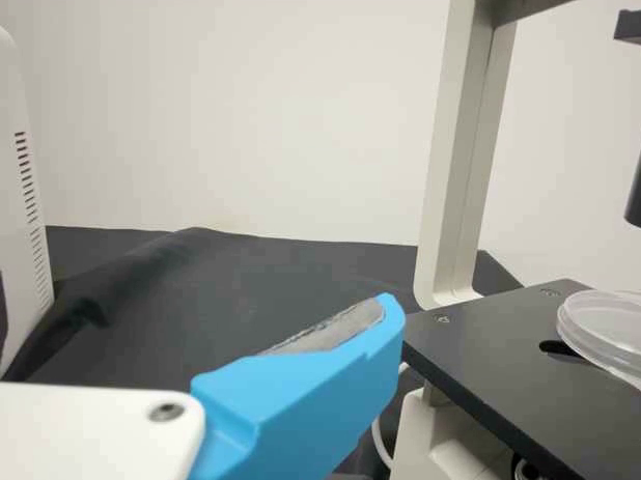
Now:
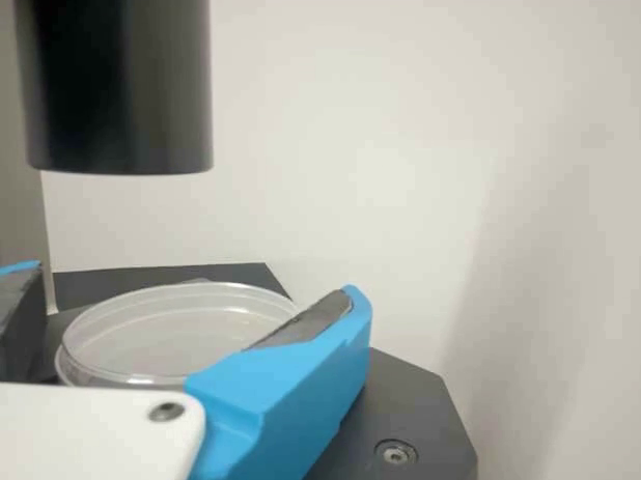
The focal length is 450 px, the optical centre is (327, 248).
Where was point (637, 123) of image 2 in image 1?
out of view
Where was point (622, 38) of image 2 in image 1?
out of view
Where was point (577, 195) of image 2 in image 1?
out of view
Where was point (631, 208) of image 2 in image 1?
out of view
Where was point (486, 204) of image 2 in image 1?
out of view
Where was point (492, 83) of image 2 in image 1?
out of view
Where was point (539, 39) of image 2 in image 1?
out of view
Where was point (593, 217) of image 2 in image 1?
out of view
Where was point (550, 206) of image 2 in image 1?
out of view
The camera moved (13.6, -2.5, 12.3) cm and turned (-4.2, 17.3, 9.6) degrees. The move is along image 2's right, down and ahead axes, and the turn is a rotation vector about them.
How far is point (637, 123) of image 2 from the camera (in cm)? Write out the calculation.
Same point in image 1: out of view, so can't triangulate
Depth ≈ 23.2 cm
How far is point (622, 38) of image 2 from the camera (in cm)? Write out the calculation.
Same point in image 1: out of view, so can't triangulate
Depth ≈ 23.5 cm
